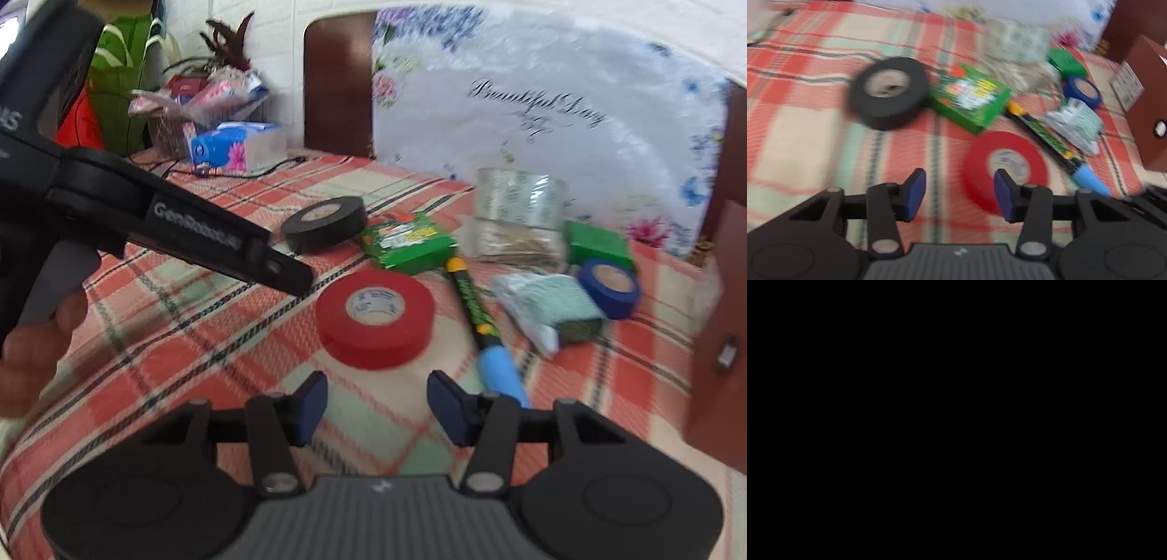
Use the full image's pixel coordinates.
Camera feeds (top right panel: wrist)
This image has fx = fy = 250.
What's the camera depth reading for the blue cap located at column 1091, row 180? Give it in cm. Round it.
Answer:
20
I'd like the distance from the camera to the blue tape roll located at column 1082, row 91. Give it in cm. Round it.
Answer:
30
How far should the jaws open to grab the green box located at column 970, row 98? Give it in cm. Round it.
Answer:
7
